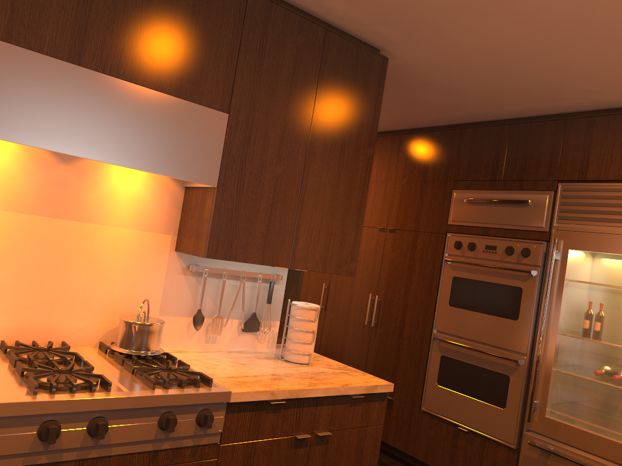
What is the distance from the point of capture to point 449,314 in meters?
3.84

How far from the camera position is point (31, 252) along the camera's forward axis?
7.02 ft

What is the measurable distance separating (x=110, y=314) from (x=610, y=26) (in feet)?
8.04

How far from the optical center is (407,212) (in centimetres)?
429

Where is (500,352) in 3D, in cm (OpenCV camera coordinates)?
(123, 78, 350)

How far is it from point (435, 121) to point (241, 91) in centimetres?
219

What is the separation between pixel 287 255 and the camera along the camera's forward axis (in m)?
2.55

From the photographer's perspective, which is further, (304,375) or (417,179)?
(417,179)

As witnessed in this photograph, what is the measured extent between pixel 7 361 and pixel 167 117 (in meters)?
1.07

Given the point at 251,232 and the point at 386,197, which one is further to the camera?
the point at 386,197

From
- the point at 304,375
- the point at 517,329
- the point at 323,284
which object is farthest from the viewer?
the point at 323,284

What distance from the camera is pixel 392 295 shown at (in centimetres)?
429

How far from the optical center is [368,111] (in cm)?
281

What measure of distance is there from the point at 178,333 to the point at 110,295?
39cm

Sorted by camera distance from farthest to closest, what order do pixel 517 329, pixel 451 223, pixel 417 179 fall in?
pixel 417 179 > pixel 451 223 > pixel 517 329

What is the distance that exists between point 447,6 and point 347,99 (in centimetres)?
64

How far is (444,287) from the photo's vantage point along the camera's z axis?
12.8 ft

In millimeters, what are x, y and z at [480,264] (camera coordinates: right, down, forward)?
(1151, 217, 3663)

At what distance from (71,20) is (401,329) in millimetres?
3131

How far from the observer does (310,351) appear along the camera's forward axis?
2640 mm

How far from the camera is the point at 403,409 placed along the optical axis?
13.3 feet

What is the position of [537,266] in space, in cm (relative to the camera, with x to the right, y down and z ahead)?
(143, 21, 340)
